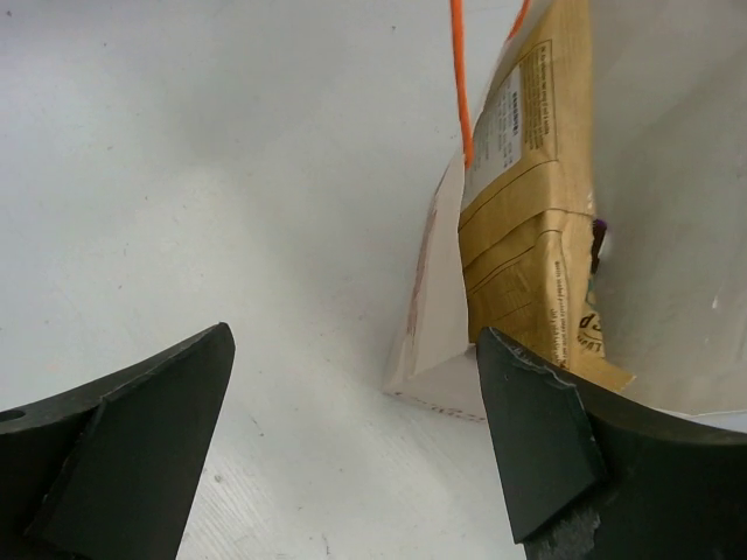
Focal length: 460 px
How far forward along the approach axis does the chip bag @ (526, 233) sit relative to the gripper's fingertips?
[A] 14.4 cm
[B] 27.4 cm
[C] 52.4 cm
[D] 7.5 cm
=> D
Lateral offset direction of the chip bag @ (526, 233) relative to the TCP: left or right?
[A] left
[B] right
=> B
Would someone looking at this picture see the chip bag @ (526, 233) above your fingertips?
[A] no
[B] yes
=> B
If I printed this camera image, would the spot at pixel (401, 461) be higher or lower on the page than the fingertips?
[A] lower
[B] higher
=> A
